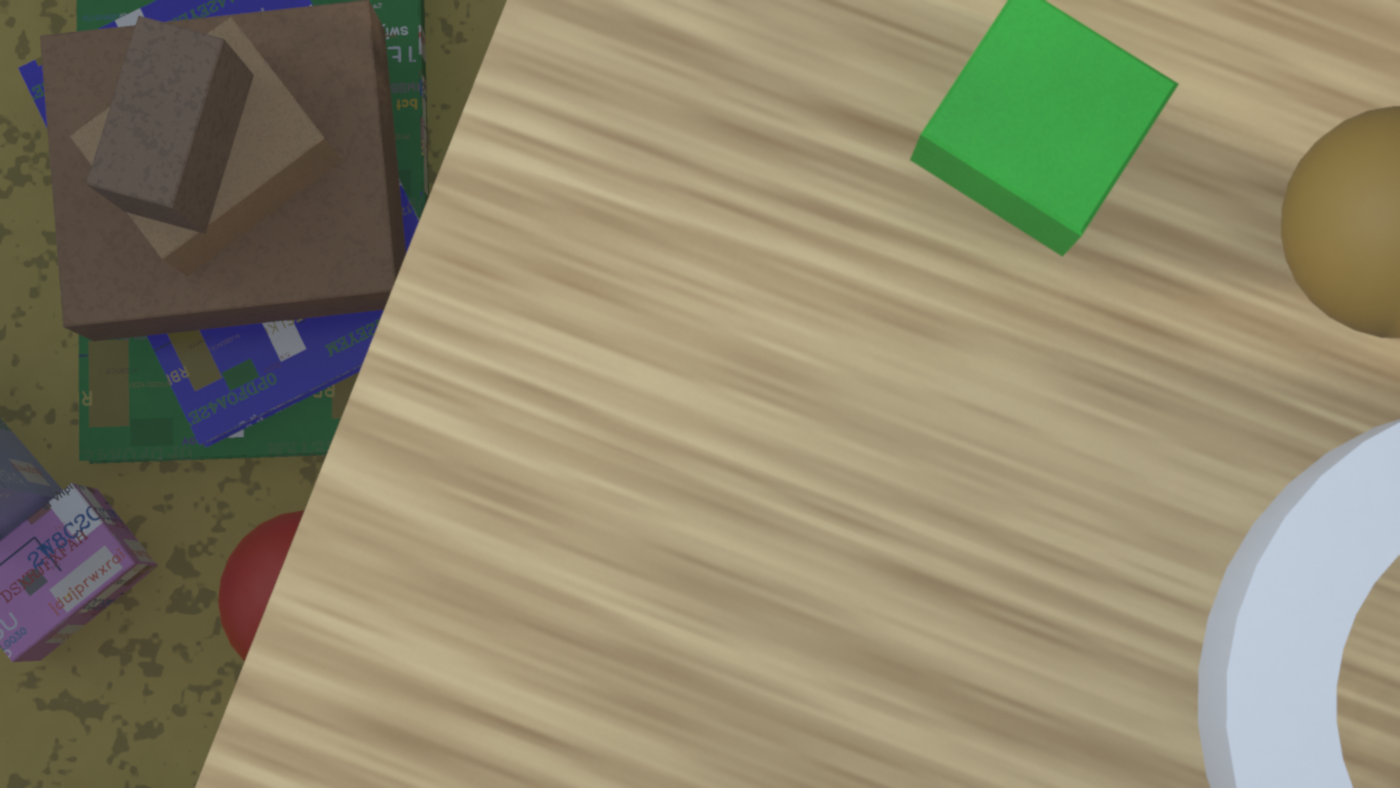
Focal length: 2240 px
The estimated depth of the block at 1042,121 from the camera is 41.3 centimeters.
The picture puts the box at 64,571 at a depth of 99.2 centimeters.
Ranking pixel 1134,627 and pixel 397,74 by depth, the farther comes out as pixel 397,74.
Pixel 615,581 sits 42.9 centimeters from the camera.
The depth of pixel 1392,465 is 40.6 centimeters.
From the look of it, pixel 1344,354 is 43.3 centimeters from the camera.
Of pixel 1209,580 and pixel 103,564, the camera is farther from pixel 103,564.
